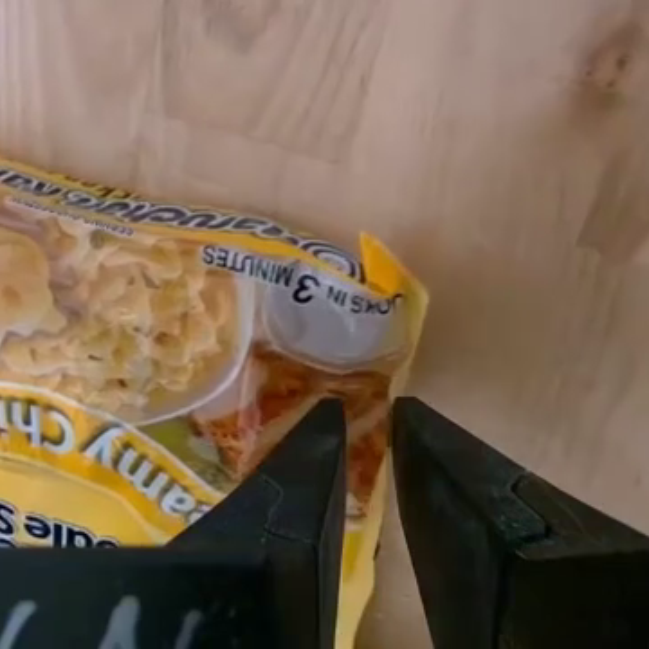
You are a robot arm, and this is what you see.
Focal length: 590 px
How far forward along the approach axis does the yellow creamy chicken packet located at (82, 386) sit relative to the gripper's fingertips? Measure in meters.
0.006 m.
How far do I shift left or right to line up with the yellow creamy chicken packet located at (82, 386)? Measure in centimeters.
Left 5.6 cm.
